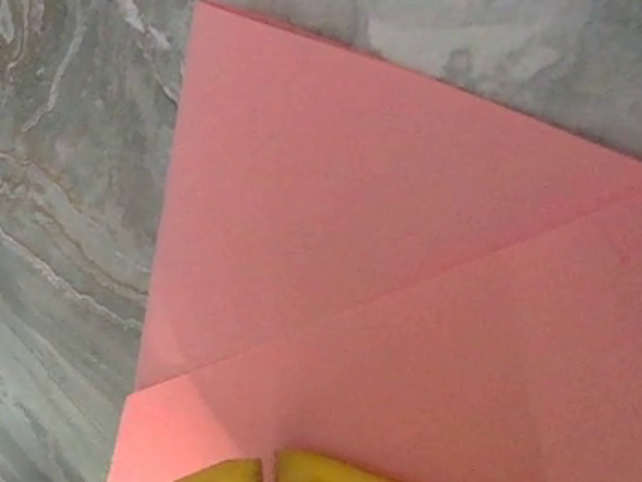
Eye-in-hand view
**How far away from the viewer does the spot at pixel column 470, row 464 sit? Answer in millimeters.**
77mm.

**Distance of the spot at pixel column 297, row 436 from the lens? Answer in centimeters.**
9cm.

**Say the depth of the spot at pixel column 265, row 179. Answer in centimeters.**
9cm.

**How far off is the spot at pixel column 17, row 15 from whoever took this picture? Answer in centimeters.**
13cm.

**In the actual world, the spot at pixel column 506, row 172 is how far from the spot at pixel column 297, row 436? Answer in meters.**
0.04m.

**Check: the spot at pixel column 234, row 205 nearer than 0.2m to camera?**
Yes.

